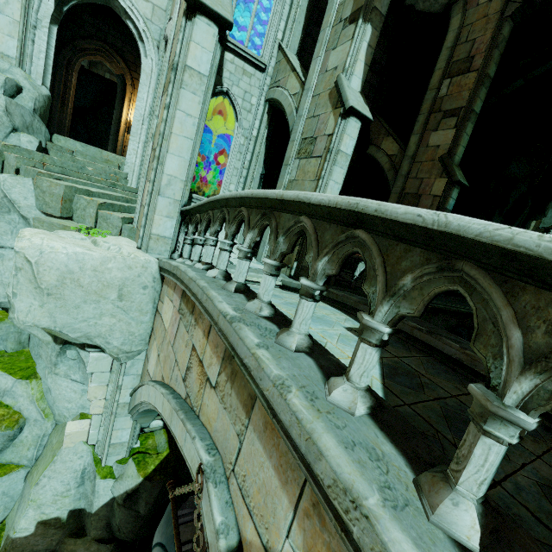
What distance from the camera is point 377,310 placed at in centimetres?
167

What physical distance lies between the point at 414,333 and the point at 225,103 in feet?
62.3

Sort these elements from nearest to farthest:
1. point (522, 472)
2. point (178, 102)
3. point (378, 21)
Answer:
point (522, 472) < point (178, 102) < point (378, 21)

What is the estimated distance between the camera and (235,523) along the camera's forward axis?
2262 millimetres

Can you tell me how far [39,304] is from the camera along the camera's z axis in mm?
4969

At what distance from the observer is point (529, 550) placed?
1183 mm

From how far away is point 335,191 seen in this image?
8.00 meters

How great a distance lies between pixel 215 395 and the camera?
119 inches

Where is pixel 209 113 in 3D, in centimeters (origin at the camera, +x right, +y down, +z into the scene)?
(-463, -1127, 1912)

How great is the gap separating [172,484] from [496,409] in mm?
4043

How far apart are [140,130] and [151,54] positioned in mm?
2507

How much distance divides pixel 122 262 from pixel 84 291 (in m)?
0.84

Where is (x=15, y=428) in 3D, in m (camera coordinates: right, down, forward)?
(-6.89, 4.02, 7.29)

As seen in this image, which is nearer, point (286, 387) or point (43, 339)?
point (286, 387)

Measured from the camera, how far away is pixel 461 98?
35.2 feet

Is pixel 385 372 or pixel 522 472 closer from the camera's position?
pixel 522 472

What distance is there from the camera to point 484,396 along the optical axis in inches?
44.8

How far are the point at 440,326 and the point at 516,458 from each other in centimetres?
1299

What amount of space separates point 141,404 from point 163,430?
2415mm

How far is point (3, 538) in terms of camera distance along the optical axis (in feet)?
22.6

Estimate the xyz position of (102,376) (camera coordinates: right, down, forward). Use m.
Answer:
(-4.16, 2.40, 6.61)

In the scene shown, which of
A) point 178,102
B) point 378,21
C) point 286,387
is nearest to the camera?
point 286,387

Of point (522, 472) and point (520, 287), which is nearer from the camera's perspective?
point (520, 287)
